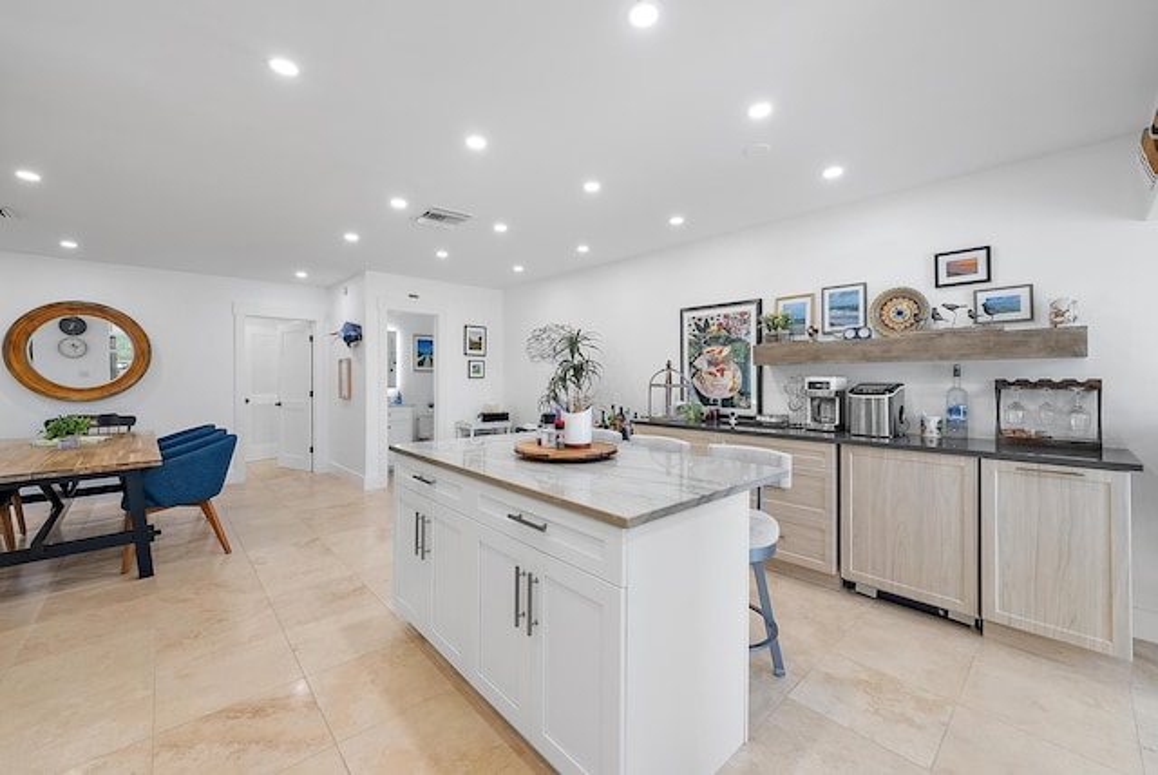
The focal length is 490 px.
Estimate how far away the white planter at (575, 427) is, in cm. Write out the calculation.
Edges: (577, 411), (577, 447)
True size ≈ 16.8 cm
Size in pixels = 447 − 411 = 36 px
Distance = focal length × true size / size in pixels = 490 × 16.8 / 36 = 228.7 cm
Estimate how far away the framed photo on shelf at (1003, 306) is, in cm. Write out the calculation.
Edges: (973, 305), (1033, 302)
True size ≈ 35.1 cm
Size in pixels = √((1033 − 973)² + (305 − 302)²) = 60 px
Distance = focal length × true size / size in pixels = 490 × 35.1 / 60 = 286.6 cm
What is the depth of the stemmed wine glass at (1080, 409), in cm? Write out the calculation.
Edges: (1077, 388), (1081, 436)
True size ≈ 26.0 cm
Size in pixels = √((1081 − 1077)² + (436 − 388)²) = 48 px
Distance = focal length × true size / size in pixels = 490 × 26.0 / 48 = 265.4 cm
